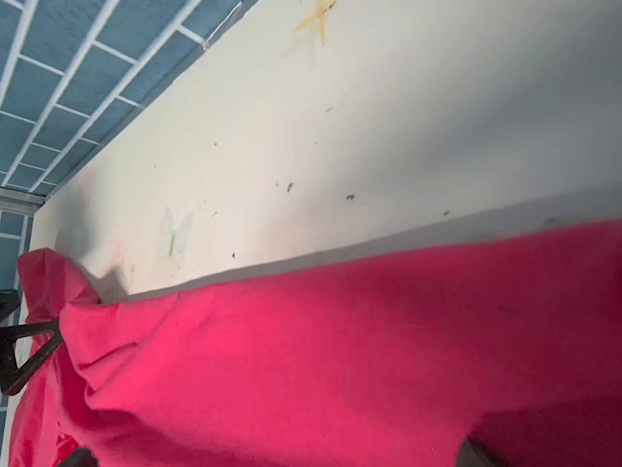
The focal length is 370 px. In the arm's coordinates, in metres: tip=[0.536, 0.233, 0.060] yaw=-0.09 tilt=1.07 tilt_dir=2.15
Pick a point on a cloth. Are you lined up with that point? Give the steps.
Cloth: pixel (275, 407)
Where the gripper would land, going straight down: (346, 443)
Offset right in the image ≈ -0.032 m
Offset up in the image ≈ 0.008 m
Image right, in the arm's axes = (cos(yaw), sin(yaw)) = (cos(-0.09), sin(-0.09)) = (0.996, -0.090)
Image up, in the arm's axes = (-sin(yaw), cos(yaw)) = (0.090, 0.996)
Move = offset right · image right + offset up · image up = -0.032 · (0.996, -0.090) + 0.008 · (0.090, 0.996) = (-0.031, 0.011) m
Goal = tip + move = (0.536, 0.233) + (-0.031, 0.011) = (0.505, 0.244) m
Length of the move = √((-0.031)² + 0.011²) = 0.033 m
Lined up (within 0.02 m)? 0.033 ≥ 0.02, so no
